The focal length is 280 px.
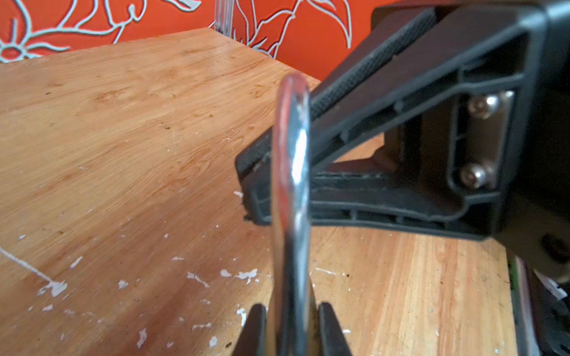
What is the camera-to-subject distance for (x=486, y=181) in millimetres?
82

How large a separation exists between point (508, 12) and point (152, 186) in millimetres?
313

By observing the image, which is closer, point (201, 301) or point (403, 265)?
point (201, 301)

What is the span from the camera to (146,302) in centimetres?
22.3

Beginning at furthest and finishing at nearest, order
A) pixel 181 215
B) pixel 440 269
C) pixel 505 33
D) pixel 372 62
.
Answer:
pixel 440 269 → pixel 181 215 → pixel 372 62 → pixel 505 33

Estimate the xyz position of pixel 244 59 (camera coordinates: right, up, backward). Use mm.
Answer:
(-89, 247, -601)

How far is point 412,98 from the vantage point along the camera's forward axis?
2.76 inches

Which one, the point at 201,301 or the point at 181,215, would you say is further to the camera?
the point at 181,215

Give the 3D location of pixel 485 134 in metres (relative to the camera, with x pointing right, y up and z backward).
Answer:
(0.056, 0.012, -0.077)

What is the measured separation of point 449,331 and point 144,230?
294mm

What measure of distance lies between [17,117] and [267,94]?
13.71 inches

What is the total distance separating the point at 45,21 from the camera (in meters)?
0.438

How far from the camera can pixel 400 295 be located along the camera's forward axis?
0.274m

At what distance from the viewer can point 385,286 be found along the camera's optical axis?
27.8 centimetres

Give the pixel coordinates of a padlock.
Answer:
[290,221]

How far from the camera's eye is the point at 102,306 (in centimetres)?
21.5

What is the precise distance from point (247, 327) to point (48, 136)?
0.370m

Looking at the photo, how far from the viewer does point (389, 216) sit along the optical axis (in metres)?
0.091
